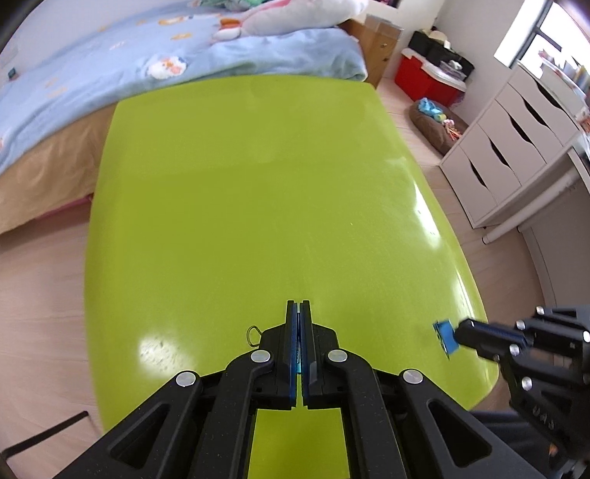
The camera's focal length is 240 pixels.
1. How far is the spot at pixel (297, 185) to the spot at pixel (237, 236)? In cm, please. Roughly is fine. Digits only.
9
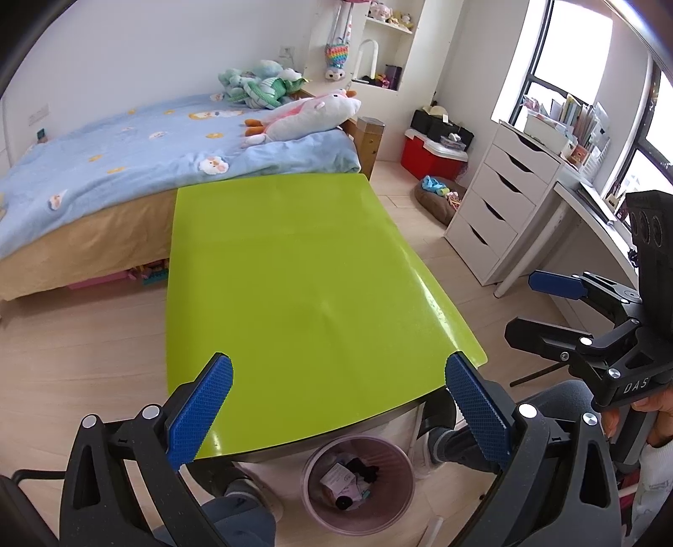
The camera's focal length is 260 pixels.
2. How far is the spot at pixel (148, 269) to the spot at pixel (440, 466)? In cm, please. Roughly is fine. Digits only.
111
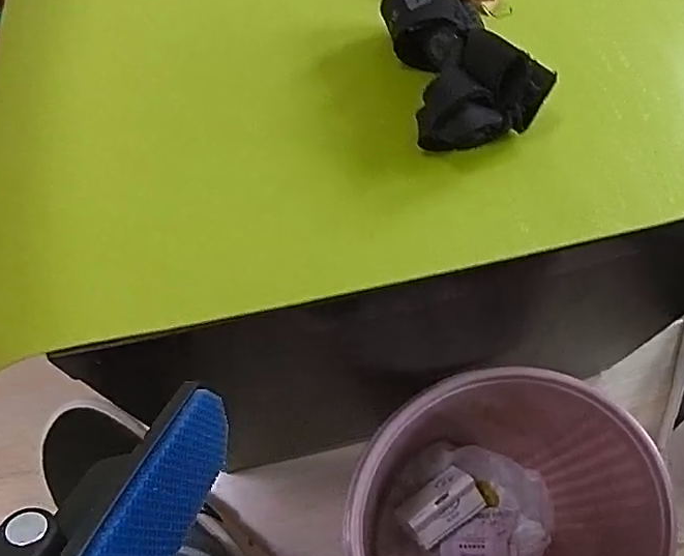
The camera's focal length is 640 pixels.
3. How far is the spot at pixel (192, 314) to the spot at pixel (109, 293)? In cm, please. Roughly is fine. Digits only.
3
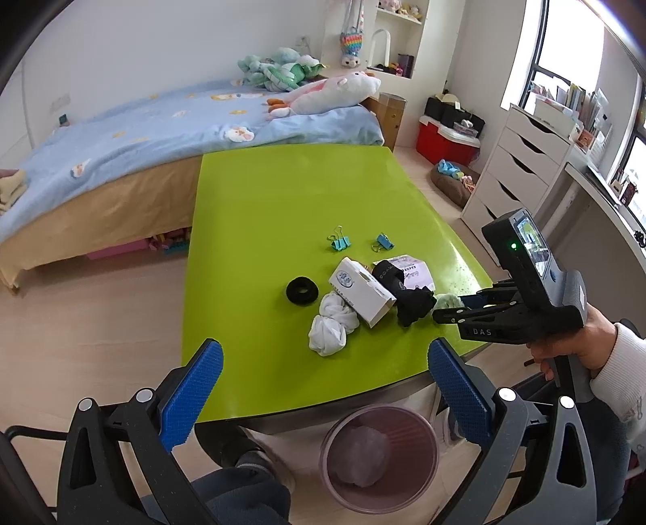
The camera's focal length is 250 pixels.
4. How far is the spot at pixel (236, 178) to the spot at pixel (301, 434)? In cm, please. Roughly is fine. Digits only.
59
